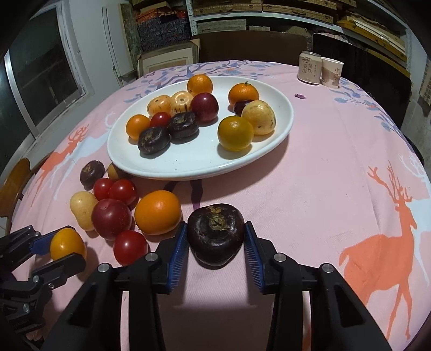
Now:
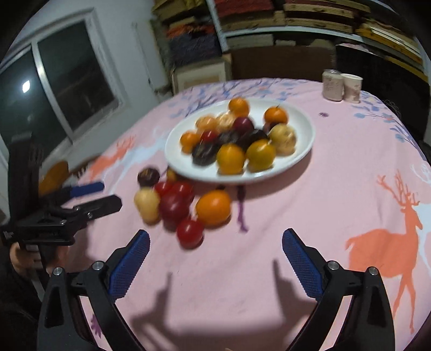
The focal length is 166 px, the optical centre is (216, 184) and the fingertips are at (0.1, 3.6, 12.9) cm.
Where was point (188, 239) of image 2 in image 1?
[128, 256]
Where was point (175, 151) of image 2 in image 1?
[119, 140]
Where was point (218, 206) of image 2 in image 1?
[163, 211]
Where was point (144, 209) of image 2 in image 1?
[79, 218]
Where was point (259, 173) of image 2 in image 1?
[222, 163]
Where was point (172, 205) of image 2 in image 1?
[107, 212]
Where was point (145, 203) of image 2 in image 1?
[80, 210]
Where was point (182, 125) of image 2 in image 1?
[132, 109]
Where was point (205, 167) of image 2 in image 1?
[152, 159]
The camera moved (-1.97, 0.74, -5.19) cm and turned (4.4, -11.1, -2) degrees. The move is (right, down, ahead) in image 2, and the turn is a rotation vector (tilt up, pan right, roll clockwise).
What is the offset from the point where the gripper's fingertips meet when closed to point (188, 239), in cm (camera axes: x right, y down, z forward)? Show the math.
Same point in image 1: (128, 256)
Lens distortion: too large to triangulate
Depth ~ 16.1 cm
Right of the camera ~ -2.8 cm
Down from the camera ~ 5.6 cm
From the fingertips = (right, down, depth) - fingertips = (-2.8, 5.6, 16.1) - (0.1, 3.6, 12.9) = (-2.9, 2.0, 3.2) cm
Between the fingers? no
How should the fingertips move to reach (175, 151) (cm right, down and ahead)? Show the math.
Same point in image 1: (119, 140)
Lens distortion: too large to triangulate
Depth ~ 27.9 cm
Right of the camera ~ -7.2 cm
Down from the camera ~ -5.6 cm
From the fingertips = (right, down, depth) - fingertips = (-7.2, -5.6, 27.9) - (0.1, 3.6, 12.9) = (-7.3, -9.2, 15.0) cm
Between the fingers? no
